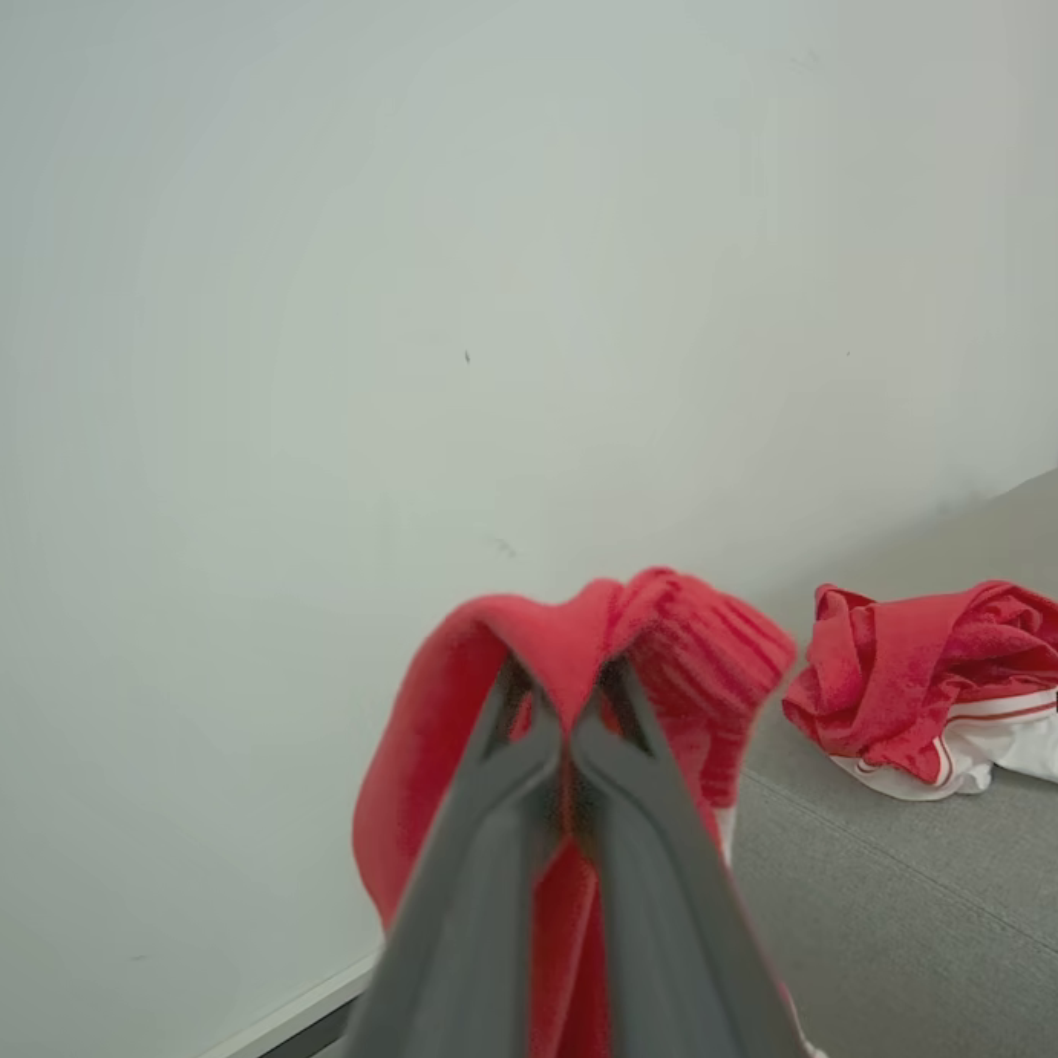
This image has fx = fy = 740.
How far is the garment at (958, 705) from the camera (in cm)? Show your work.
Actual size ≈ 12.8 cm
Opposite edges: (956, 592), (961, 790)
Apparent size = √((961 - 956)² + (790 - 592)²) = 198 px
Distance from the camera = focal length · actual size / apparent size = 740 · 12.8 / 198 = 47.8 cm
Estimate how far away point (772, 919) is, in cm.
51.3
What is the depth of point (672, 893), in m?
0.066
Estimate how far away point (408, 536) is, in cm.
62.1
